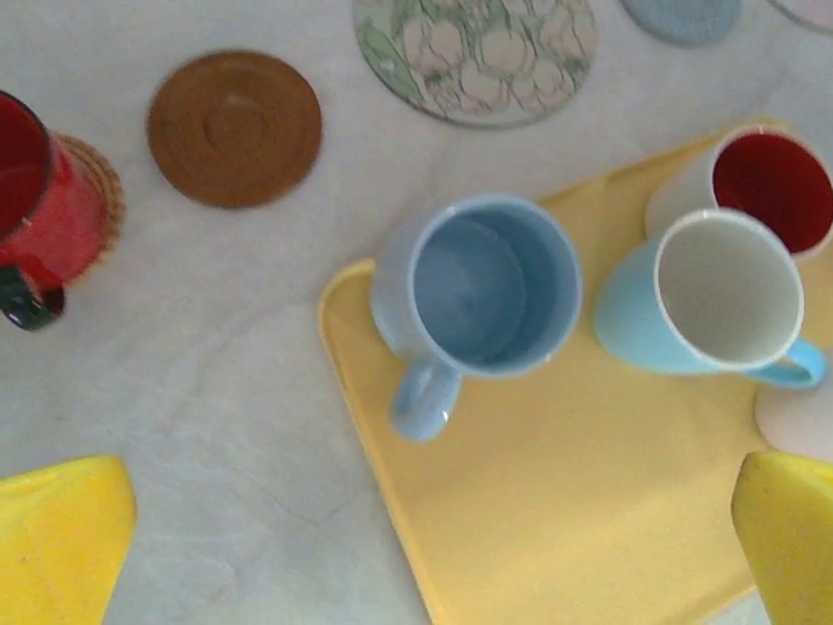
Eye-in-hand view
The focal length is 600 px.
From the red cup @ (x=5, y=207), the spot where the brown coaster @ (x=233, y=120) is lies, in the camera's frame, 120 mm to the right, 60 mm up and 41 mm forward.
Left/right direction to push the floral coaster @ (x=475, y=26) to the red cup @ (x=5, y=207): left.
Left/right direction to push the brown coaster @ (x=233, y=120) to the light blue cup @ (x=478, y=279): right.
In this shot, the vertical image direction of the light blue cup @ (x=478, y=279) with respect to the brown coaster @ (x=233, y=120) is down.
